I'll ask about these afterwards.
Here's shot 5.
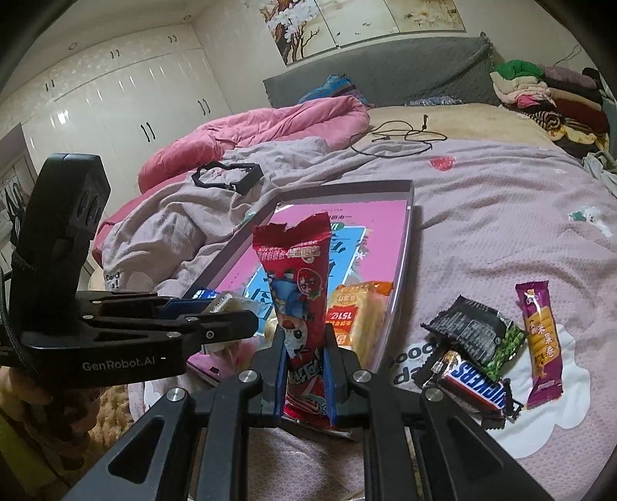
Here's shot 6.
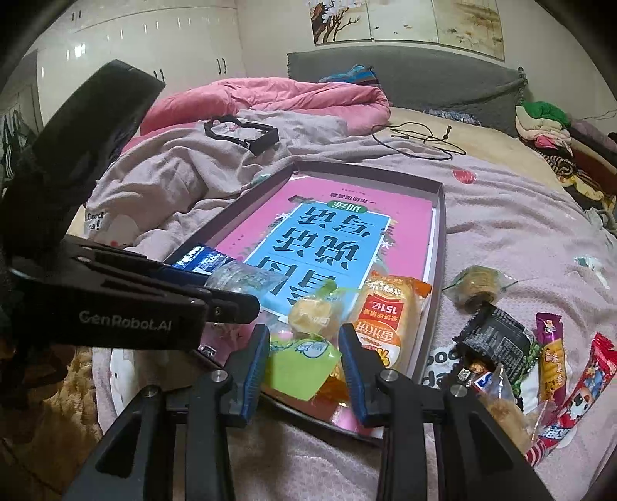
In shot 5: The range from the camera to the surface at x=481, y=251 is 18.8 centimetres.
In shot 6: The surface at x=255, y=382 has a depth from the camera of 7.9 centimetres.
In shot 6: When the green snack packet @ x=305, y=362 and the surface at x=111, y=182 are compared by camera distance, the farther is the surface at x=111, y=182.
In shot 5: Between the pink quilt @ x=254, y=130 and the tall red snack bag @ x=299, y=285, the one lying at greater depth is the pink quilt.
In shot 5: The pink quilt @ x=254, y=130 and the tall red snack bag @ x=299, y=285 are 97.5 centimetres apart.
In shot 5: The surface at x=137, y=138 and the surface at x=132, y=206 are 202.3 centimetres apart.
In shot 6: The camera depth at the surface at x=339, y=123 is 54.9 centimetres.
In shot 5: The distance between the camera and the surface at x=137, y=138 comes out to 158.8 centimetres.
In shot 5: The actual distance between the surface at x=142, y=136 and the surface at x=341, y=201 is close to 241.1 centimetres.
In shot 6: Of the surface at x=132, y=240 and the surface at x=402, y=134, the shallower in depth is the surface at x=132, y=240.
